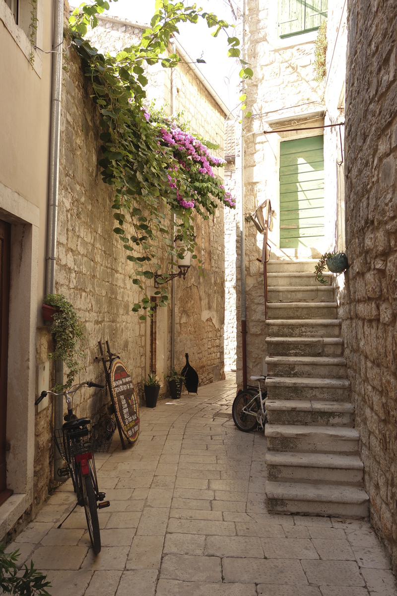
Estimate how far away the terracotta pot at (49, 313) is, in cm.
311.5
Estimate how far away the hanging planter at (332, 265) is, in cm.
385.7
